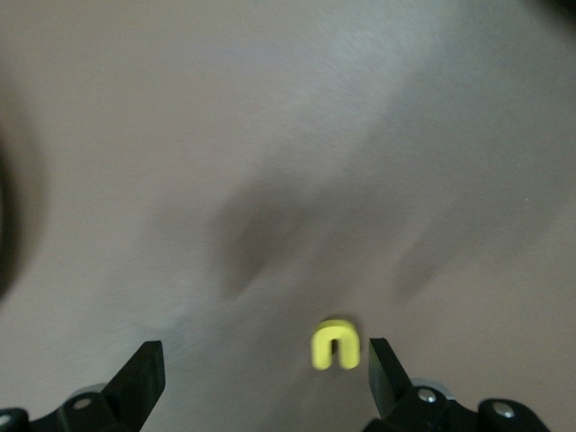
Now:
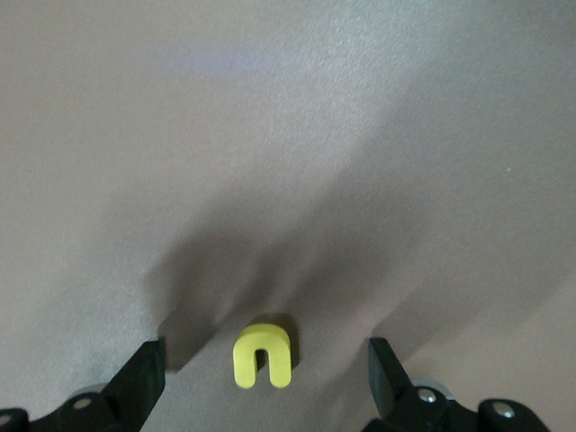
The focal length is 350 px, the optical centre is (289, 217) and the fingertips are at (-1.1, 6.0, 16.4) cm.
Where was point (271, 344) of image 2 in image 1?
[342, 336]
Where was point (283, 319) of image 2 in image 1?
[350, 316]
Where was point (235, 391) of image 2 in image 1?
[312, 372]
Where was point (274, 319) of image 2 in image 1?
[344, 316]
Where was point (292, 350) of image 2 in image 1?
[359, 340]
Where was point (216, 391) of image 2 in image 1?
[297, 373]
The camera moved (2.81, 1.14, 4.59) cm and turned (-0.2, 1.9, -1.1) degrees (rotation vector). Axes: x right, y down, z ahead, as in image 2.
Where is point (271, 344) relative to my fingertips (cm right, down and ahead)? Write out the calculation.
In image 1: (342, 336)
Lens distortion: small
With the camera's turn undone = (342, 336) rotated by (0.2, -1.9, 1.1) degrees = (328, 335)
Disparity in x = 328 - 271 = 57 px
Pixels from centre = 328 - 289 = 39 px
Depth = (focal length * move right - pixels from centre * move ahead) / disparity = (350 * 2.81 - 39 * 4.59) / 57 = (983.5 - 179.01) / 57 = 804.49 / 57 = 14.1 cm
Right of the camera = (x - centre x) * depth / focal length = (271 - 289) * 14.1 / 350 = -0.7 cm
Down from the camera = (y - centre y) * depth / focal length = (344 - 217) * 14.1 / 350 = 5.1 cm
Offset = (right, down, depth) - fingertips = (-0.7, 5.1, 14.1) - (-1.1, 6.0, 16.4) = (0.4, -0.9, -2.3) cm
Is that point where the fingertips would close? maybe
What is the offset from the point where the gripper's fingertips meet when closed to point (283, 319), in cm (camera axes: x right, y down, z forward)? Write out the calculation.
In image 1: (350, 316)
Lens distortion: small
With the camera's turn undone = (350, 316) rotated by (0.2, -1.9, 1.1) degrees = (336, 315)
Disparity in x = 336 - 283 = 53 px
Pixels from centre = 336 - 289 = 47 px
Depth = (focal length * move right - pixels from centre * move ahead) / disparity = (350 * 2.81 - 47 * 4.59) / 53 = (983.5 - 215.73) / 53 = 767.77 / 53 = 14.5 cm
Right of the camera = (x - centre x) * depth / focal length = (283 - 289) * 14.5 / 350 = -0.2 cm
Down from the camera = (y - centre y) * depth / focal length = (319 - 217) * 14.5 / 350 = 4.2 cm
Offset = (right, down, depth) - fingertips = (-0.2, 4.2, 14.5) - (-1.1, 6.0, 16.4) = (0.9, -1.8, -1.9) cm
Is that point where the fingertips would close? no
